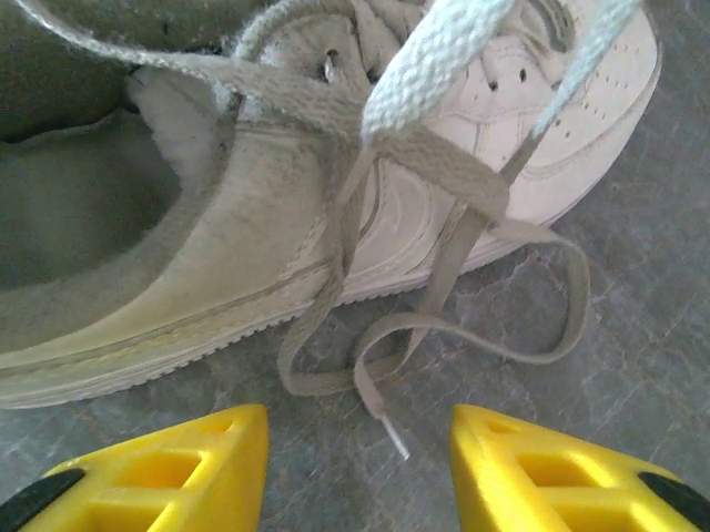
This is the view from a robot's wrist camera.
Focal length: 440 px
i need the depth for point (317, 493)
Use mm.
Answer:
151 millimetres
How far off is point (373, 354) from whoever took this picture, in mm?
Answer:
166 millimetres
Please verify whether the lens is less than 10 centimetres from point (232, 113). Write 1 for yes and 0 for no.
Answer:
1
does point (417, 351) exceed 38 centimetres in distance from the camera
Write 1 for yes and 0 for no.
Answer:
0
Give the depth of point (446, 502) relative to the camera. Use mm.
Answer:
158 millimetres
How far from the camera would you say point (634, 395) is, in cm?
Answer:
18.3 centimetres
